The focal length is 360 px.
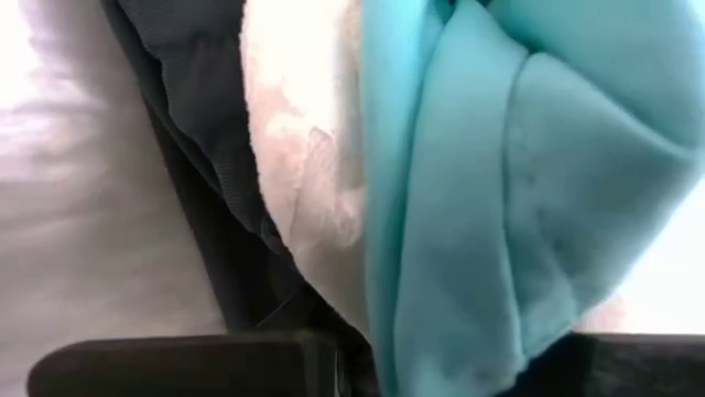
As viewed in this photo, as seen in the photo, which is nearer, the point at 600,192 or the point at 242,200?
the point at 600,192

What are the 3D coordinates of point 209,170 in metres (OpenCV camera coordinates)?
(-0.046, -0.010, 0.111)

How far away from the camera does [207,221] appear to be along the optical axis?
4.51 inches

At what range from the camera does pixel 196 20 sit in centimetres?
10.3

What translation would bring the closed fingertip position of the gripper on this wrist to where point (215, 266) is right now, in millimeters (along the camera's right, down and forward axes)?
(-56, 2, 7)

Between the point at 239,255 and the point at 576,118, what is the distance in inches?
3.98

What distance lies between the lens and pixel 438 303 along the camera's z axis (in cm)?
6.1

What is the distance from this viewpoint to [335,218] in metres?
0.067

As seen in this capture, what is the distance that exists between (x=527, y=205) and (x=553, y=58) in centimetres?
2.6

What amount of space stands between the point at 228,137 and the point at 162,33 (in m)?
0.033

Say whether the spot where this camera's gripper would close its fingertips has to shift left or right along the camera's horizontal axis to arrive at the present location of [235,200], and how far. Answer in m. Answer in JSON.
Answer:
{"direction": "left", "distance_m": 0.048}

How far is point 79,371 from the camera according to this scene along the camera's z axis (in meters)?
0.036

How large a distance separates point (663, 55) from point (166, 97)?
114 mm

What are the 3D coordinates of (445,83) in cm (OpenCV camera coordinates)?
(1.5, -2.1, 6.1)

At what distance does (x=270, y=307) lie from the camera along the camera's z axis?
0.397 ft

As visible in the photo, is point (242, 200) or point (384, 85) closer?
point (384, 85)

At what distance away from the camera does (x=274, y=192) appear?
2.74 inches

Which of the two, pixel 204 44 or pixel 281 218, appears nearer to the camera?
pixel 281 218

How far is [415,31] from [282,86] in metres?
0.027

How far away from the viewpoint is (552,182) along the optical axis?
5.9 centimetres

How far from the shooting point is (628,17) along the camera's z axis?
0.188 ft

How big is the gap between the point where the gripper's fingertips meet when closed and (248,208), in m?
0.048

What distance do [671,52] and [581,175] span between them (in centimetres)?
2.3

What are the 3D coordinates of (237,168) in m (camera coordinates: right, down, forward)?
(-0.037, -0.011, 0.112)
